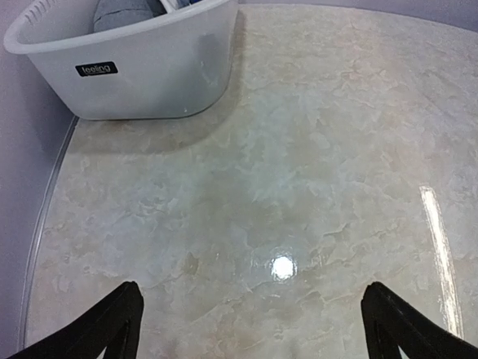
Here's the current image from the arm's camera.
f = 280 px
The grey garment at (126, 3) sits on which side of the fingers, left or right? left
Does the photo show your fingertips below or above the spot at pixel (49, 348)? above
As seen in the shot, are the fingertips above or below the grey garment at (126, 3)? below
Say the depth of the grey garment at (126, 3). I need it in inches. 12.6
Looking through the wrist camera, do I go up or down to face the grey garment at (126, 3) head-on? up
